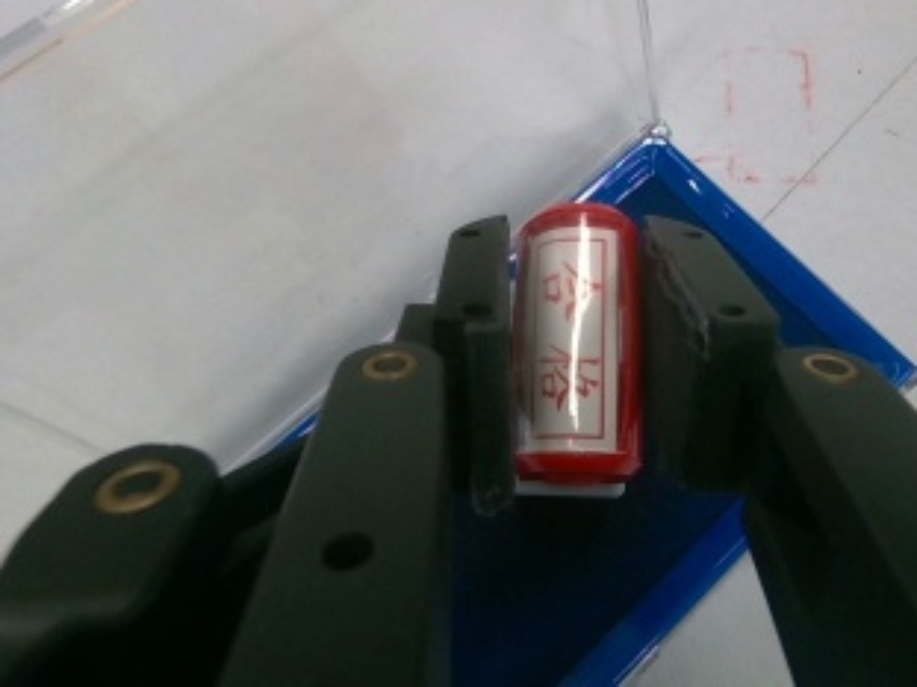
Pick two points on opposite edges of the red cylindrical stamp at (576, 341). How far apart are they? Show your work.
Physical size: about 4.6 cm
Opposite edges: (576, 204), (576, 485)
Size in the image = 485 - 204 = 281 px
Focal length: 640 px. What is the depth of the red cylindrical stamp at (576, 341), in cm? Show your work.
Depth = focal length * physical size / size in the image = 640 * 4.6 / 281 = 10.5 cm
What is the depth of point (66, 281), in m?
0.163
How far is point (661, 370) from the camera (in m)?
0.099
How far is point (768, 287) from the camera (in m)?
0.147
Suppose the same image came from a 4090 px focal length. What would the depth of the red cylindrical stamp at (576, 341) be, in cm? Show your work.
Depth = focal length * physical size / size in the image = 4090 * 4.6 / 281 = 67.0 cm
